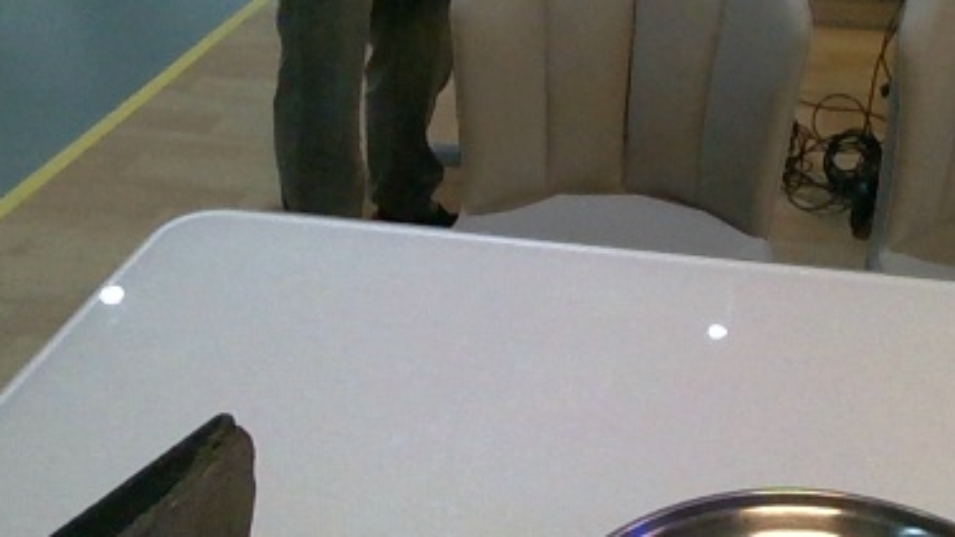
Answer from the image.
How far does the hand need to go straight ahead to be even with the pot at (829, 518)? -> 20.6 cm
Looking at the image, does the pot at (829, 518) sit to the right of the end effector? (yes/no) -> yes
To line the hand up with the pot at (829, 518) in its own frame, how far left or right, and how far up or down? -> 9.0 cm right, 21.3 cm down
